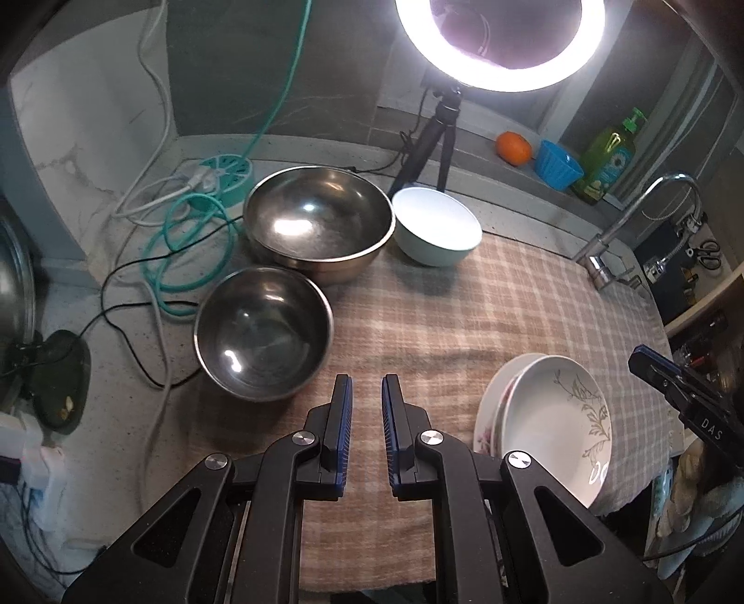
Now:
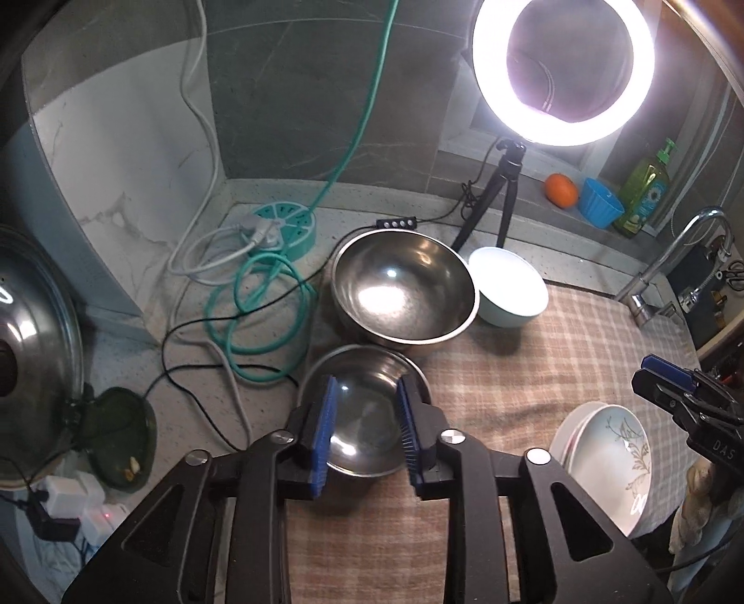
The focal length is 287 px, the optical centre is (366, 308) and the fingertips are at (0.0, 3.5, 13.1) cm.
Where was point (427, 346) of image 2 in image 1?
[334, 268]
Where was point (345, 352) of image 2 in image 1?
[245, 273]
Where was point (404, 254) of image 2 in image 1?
[323, 187]
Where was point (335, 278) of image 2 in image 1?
[248, 207]
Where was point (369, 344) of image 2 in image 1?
[275, 266]
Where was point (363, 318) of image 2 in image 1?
[273, 244]
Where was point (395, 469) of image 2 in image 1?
[296, 389]
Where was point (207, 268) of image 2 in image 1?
[143, 209]
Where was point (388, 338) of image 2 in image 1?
[293, 258]
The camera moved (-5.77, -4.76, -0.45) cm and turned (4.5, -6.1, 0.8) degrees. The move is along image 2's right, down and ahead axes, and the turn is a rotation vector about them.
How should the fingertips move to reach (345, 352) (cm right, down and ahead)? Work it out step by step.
In image 1: (245, 273)
Lens distortion: too large to triangulate
Depth ≈ 23.7 cm
Right of the camera = (x − centre x) × depth / focal length = (345 − 366) × 23.7 / 287 = -1.7 cm
Down from the camera = (y − centre y) × depth / focal length = (352 − 308) × 23.7 / 287 = 3.6 cm
From the fingertips = (right, down, depth) − fingertips = (-1.7, 3.6, 23.7) − (0.0, 3.5, 13.1) = (-1.7, 0.1, 10.6) cm
Would the fingertips close on that exact spot? no
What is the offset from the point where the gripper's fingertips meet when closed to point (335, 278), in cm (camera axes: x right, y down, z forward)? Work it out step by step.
In image 1: (248, 207)
Lens distortion: too large to triangulate
Depth ≈ 26.1 cm
Right of the camera = (x − centre x) × depth / focal length = (335 − 366) × 26.1 / 287 = -2.8 cm
Down from the camera = (y − centre y) × depth / focal length = (278 − 308) × 26.1 / 287 = -2.7 cm
From the fingertips = (right, down, depth) − fingertips = (-2.8, -2.7, 26.1) − (0.0, 3.5, 13.1) = (-2.8, -6.2, 13.0) cm
Would the fingertips close on that exact spot? no
